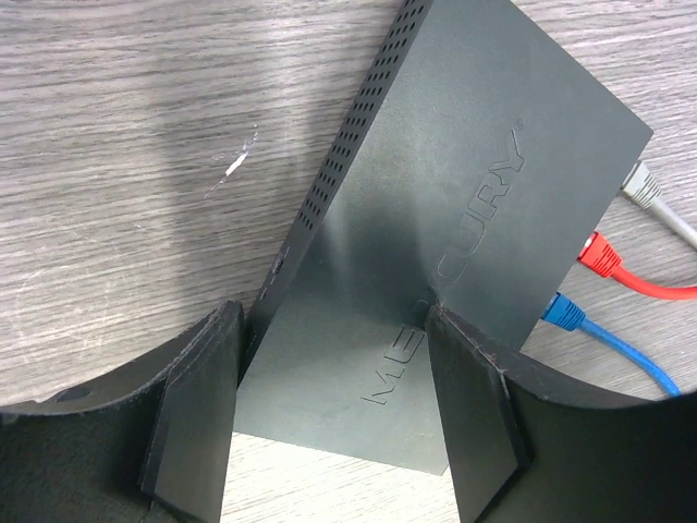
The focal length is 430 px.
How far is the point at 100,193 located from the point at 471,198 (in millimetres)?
116

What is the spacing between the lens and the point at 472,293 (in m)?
0.151

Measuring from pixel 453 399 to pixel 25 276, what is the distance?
13.4cm

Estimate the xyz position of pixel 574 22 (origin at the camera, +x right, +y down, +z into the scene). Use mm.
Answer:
(84, -90, 157)

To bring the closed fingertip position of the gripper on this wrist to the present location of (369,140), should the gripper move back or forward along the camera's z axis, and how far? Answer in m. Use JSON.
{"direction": "back", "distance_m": 0.026}

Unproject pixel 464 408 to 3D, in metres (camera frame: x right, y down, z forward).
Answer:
(0.029, 0.036, 0.107)

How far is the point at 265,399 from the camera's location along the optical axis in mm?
139

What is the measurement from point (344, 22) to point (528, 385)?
4.67 inches

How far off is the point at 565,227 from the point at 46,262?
0.174 metres

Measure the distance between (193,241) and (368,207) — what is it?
0.060m

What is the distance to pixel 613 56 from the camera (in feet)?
0.546

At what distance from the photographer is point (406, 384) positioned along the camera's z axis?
0.156m

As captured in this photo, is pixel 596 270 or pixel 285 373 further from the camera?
pixel 596 270

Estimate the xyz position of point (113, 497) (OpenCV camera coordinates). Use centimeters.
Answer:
(-3.6, 3.6, 6.4)

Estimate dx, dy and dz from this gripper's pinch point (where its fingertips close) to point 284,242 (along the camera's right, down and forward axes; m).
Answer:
(-0.019, -0.026, 0.001)

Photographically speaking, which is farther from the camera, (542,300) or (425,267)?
(542,300)

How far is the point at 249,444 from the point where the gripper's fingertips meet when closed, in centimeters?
7.3

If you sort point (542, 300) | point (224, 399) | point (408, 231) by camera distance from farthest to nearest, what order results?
point (542, 300), point (408, 231), point (224, 399)

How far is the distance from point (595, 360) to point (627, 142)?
0.402ft

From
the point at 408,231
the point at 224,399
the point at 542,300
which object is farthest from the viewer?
the point at 542,300

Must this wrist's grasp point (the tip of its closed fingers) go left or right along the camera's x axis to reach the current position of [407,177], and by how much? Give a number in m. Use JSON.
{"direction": "right", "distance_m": 0.021}

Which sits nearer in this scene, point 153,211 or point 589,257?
point 153,211

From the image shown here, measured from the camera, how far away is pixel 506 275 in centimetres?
15.3

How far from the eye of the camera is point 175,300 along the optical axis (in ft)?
0.483

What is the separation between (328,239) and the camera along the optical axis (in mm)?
128

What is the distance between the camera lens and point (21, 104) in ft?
0.383

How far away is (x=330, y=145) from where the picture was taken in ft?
0.478
